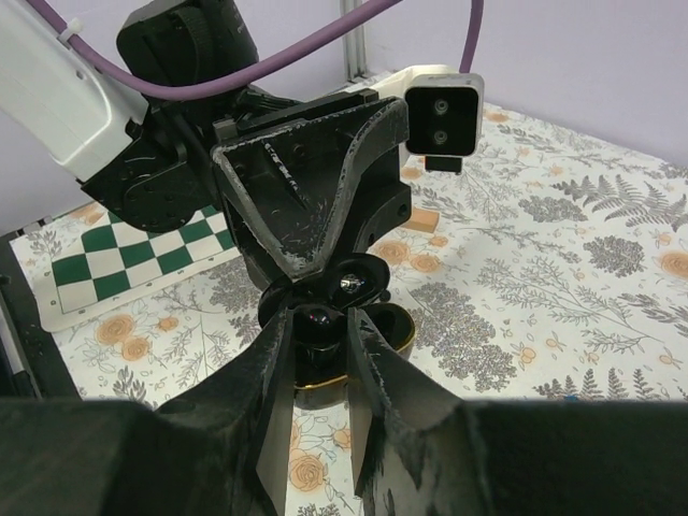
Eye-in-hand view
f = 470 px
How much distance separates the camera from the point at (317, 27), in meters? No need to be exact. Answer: 0.86 meters
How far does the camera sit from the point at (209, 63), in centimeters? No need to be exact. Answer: 26 centimeters
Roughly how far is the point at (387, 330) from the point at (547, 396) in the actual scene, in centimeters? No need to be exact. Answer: 27 centimeters
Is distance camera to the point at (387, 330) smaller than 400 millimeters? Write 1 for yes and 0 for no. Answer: 1
